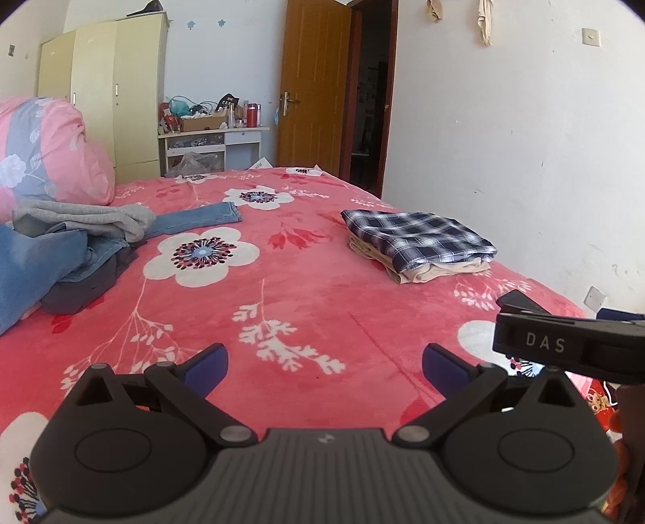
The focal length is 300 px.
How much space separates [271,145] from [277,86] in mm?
565

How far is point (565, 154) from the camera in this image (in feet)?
2.852

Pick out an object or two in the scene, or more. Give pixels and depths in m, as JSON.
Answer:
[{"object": "fleecy red floral bedspread", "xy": [306, 290], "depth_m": 0.480}]

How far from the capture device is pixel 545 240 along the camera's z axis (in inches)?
42.02

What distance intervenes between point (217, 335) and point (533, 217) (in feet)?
4.427

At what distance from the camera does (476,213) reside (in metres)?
1.421

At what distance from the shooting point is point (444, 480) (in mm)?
44

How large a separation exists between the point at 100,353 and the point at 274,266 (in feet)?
1.104

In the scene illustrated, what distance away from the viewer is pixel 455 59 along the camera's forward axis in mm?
1230

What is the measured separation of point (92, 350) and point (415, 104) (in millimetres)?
1998

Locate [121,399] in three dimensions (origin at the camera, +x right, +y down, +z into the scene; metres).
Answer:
(-0.055, 0.033, 0.063)

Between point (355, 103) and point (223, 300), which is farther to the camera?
point (355, 103)

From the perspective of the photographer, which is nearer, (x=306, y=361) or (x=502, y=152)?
(x=306, y=361)

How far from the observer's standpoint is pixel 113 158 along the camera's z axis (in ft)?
5.325

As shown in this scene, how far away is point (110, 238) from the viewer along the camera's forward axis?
0.517m

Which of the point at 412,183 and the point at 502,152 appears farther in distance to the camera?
the point at 412,183

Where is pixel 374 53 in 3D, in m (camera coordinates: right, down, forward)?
(0.448, -2.034, 2.158)

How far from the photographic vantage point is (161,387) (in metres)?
0.074
